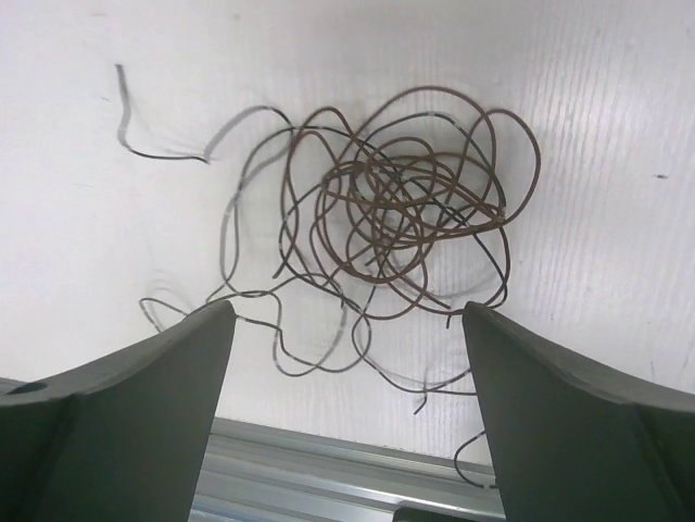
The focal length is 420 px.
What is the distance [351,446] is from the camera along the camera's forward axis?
0.295 m

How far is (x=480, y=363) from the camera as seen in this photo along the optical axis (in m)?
0.131

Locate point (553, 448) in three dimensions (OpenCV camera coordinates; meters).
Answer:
(0.040, 0.038, 0.085)

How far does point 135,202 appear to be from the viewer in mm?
274

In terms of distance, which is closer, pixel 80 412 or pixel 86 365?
pixel 80 412

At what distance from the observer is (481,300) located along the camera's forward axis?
0.231 metres

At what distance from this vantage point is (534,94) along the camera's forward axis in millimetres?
190

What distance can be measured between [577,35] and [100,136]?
269 millimetres

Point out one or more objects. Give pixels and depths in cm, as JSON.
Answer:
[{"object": "table", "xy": [608, 98], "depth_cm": 18.4}]

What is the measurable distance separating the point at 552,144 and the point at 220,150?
0.174m

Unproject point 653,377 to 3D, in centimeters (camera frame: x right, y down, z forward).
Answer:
(15.5, 6.1, 21.9)

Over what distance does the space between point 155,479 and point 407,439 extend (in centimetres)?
21.5

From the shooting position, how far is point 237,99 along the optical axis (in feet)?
0.759

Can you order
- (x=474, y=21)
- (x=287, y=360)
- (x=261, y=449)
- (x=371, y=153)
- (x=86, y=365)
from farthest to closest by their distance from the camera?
(x=261, y=449), (x=287, y=360), (x=371, y=153), (x=474, y=21), (x=86, y=365)

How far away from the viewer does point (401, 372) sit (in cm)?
26.2

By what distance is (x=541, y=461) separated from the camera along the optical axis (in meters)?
0.090

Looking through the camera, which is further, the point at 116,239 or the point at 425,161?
the point at 116,239

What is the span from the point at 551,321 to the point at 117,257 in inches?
10.93
